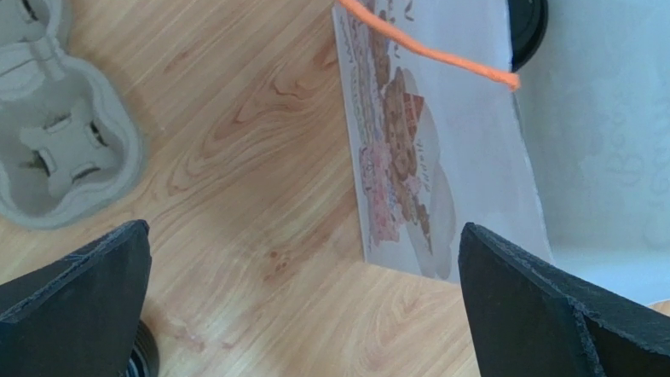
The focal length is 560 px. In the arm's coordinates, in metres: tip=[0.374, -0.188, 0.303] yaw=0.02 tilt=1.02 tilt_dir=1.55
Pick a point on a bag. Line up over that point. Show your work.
Bag: at (649, 167)
Where the gripper would land: (280, 245)
Error right in the picture ≈ 0.182 m
Error up in the picture ≈ 0.039 m
Picture right, in the arm's axes = (cos(yaw), sin(yaw)) = (cos(0.02), sin(0.02)) = (1.000, 0.020)
Picture up, in the arm's axes = (-sin(yaw), cos(yaw)) = (-0.020, 1.000)
Move = error right · picture right + error up · picture up = 0.182 · (1.000, 0.020) + 0.039 · (-0.020, 1.000) = (0.181, 0.043) m
Goal = tip + move = (0.374, -0.188) + (0.181, 0.043) = (0.555, -0.145) m
Length of the move = √(0.181² + 0.043²) = 0.186 m
Lined up to begin with (within 0.02 m)? 0.186 ≥ 0.02, so no
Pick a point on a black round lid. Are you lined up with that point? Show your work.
Black round lid: at (527, 1)
Where the gripper would land: (280, 245)
Error right in the picture ≈ 0.151 m
Error up in the picture ≈ 0.153 m
Picture right, in the arm's axes = (cos(yaw), sin(yaw)) = (cos(0.02), sin(0.02)) = (1.000, 0.020)
Picture up, in the arm's axes = (-sin(yaw), cos(yaw)) = (-0.020, 1.000)
Move = error right · picture right + error up · picture up = 0.151 · (1.000, 0.020) + 0.153 · (-0.020, 1.000) = (0.148, 0.156) m
Goal = tip + move = (0.374, -0.188) + (0.148, 0.156) = (0.522, -0.032) m
Length of the move = √(0.148² + 0.156²) = 0.215 m
Lined up (within 0.02 m)? 0.215 ≥ 0.02, so no
